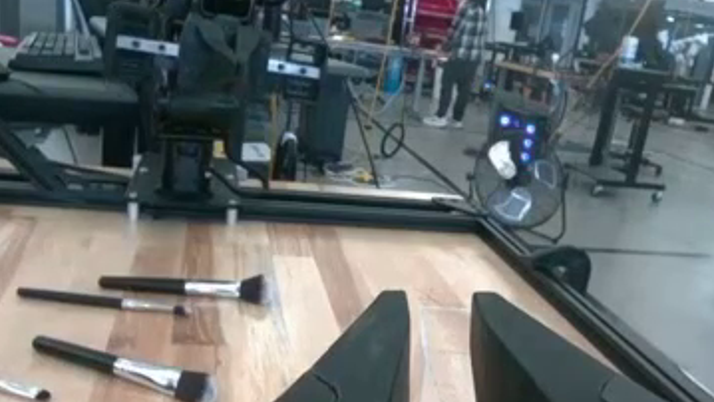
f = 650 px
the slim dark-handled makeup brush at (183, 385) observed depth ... 415 mm
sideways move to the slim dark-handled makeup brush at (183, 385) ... 135 mm left
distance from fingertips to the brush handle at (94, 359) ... 386 mm
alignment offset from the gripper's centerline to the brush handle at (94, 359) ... 199 mm left / 193 mm down
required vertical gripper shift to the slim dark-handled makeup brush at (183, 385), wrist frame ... 200 mm down
